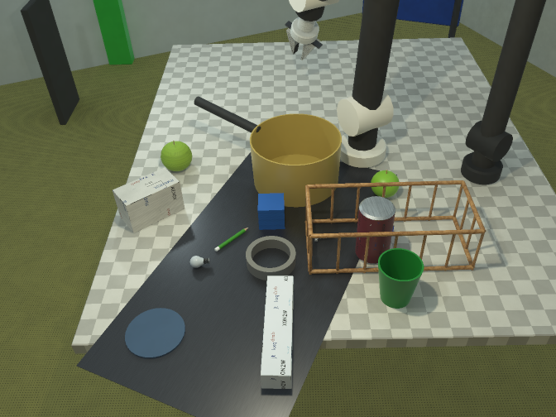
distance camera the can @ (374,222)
~966 mm.
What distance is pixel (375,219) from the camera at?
~963 mm.
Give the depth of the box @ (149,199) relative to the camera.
~1107 mm.
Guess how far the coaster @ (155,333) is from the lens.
~932 mm.
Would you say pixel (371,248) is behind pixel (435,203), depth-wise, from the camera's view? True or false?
False.
